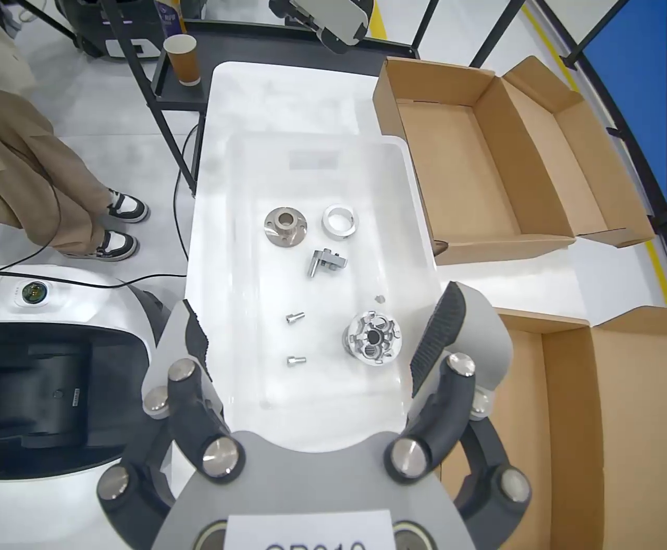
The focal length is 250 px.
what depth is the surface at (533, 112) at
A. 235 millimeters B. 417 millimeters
B
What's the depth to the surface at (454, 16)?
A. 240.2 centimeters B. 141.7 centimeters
B
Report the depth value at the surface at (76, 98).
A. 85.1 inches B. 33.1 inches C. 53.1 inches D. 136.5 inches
B
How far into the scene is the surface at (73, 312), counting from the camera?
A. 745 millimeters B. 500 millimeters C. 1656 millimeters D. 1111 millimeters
B
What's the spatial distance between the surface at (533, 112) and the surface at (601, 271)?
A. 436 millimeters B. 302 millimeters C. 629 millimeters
B
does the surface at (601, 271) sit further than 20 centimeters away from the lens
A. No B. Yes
B
